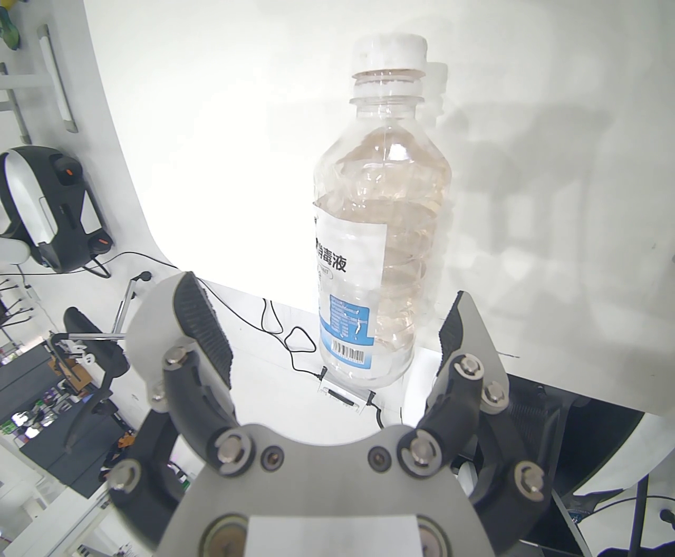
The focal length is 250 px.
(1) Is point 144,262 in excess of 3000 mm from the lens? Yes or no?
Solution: No
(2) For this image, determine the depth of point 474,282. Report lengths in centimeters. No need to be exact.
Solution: 16 cm
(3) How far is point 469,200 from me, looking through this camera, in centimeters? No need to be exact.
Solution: 14 cm
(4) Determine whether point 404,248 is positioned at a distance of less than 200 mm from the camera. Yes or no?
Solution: Yes
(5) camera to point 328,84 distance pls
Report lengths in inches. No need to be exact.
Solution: 6 in
